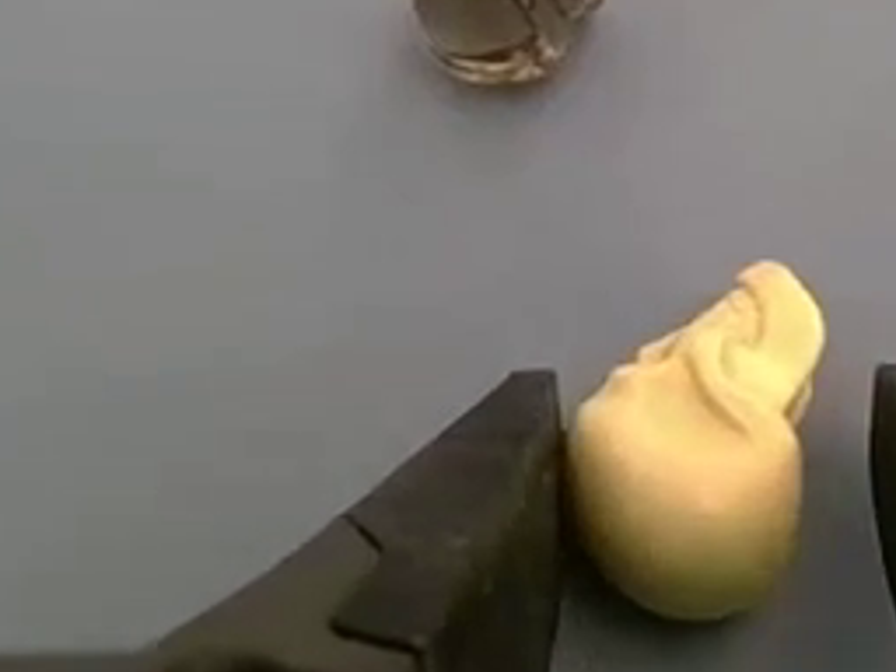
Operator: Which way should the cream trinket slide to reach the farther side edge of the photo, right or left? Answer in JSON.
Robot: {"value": "left"}
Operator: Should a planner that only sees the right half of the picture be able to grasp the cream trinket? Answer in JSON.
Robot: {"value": "yes"}
